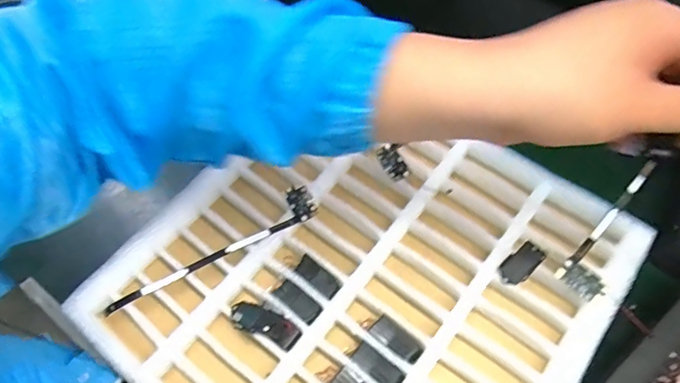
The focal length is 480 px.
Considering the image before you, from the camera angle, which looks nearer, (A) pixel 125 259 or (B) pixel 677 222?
(A) pixel 125 259

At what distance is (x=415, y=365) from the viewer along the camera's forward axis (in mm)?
353

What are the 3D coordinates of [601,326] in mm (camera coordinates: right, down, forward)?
(195, 101, 357)

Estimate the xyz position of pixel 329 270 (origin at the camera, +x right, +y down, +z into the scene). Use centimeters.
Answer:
(-0.8, 6.4, 38.5)

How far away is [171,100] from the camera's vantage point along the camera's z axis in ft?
0.848

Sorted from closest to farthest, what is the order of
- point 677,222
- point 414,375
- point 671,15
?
point 671,15, point 414,375, point 677,222

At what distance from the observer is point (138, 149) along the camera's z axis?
0.279 meters

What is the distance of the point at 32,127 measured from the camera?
0.791 ft

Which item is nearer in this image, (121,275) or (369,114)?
(369,114)

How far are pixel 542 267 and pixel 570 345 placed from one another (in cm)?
6.0

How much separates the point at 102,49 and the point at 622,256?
0.398m

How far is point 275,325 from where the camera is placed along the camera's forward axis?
1.169ft

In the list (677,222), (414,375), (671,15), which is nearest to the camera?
(671,15)

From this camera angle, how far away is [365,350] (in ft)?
1.184

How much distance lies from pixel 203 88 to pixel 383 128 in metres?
0.099

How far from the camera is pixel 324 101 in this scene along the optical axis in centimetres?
25.2

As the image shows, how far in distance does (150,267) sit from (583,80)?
354mm

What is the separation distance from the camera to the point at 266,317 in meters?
0.359

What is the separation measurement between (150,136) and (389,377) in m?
0.234

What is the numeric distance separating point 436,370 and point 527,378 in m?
0.066

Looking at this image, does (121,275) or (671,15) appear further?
(121,275)

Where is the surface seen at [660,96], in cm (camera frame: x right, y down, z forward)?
(15.0, -4.4, 22.3)

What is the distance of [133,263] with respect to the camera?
0.396 meters
